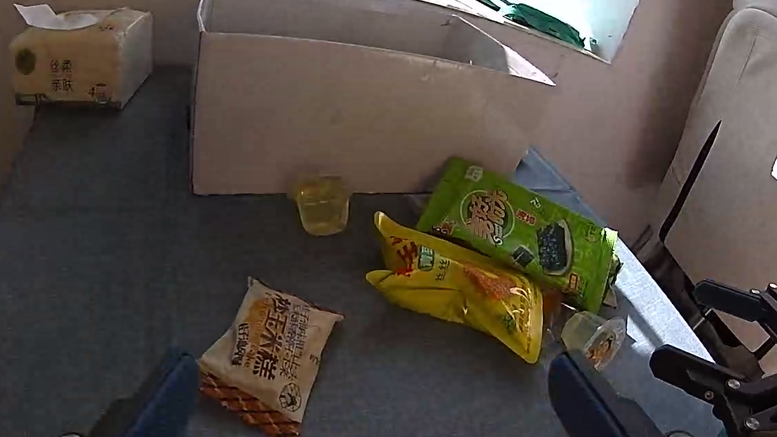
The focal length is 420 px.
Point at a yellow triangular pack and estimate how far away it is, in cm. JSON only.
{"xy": [462, 288], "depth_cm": 24.5}
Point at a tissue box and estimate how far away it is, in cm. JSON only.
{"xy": [77, 58], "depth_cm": 28.8}
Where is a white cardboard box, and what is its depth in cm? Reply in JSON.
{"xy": [359, 113], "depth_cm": 28.2}
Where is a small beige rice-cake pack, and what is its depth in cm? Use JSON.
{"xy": [270, 360], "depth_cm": 18.9}
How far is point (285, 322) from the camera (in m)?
0.206
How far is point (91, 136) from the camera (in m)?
0.297
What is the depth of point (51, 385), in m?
0.151
